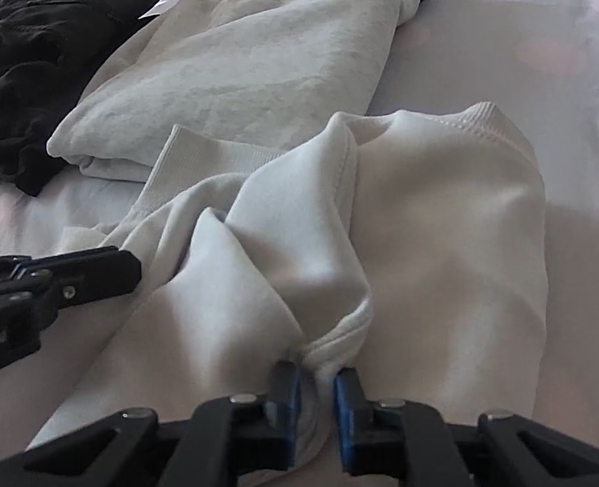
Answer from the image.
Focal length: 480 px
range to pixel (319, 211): 16 cm
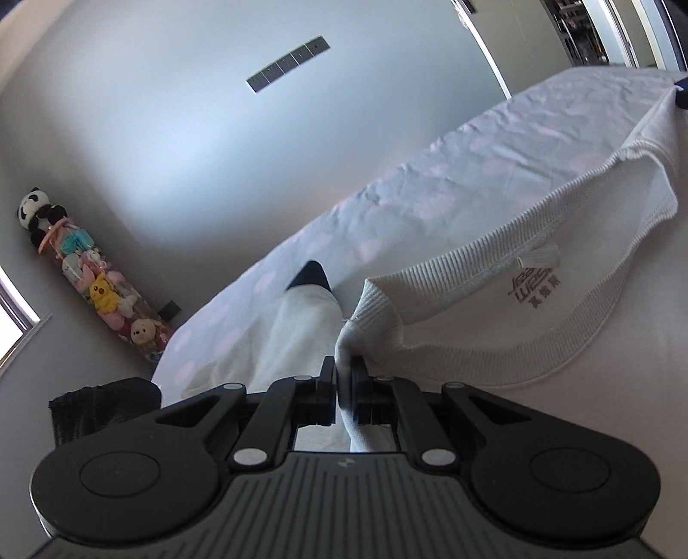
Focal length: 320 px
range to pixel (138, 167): 134 cm
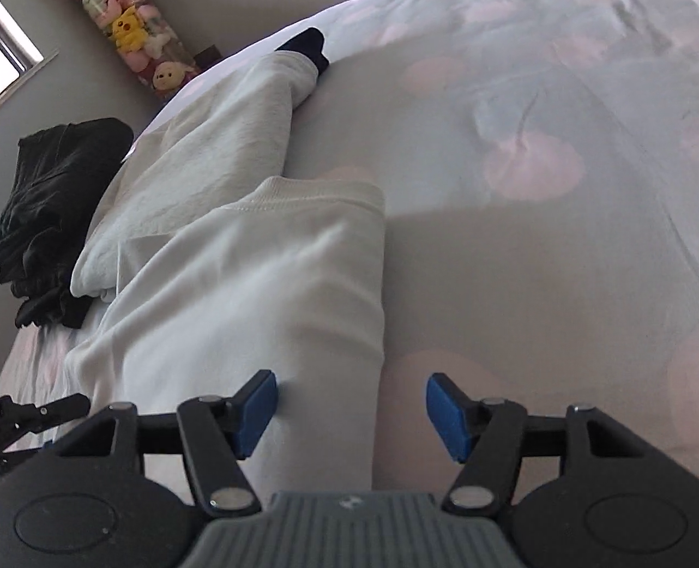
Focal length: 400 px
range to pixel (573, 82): 28 cm
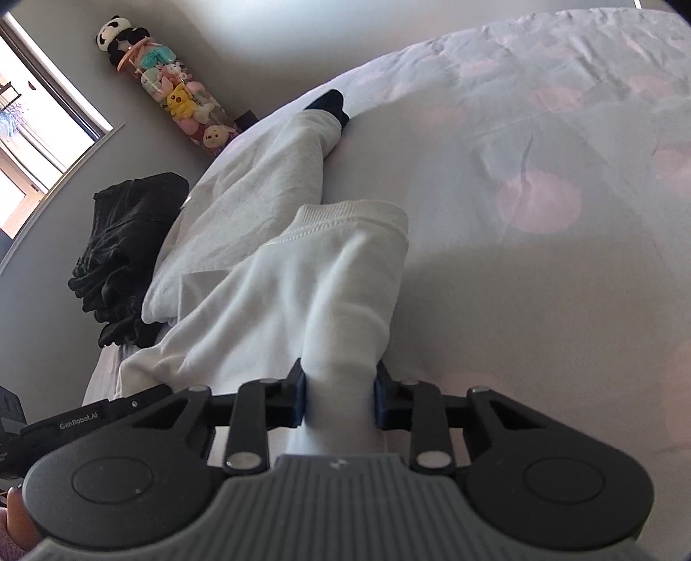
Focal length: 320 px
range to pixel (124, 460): 5 cm
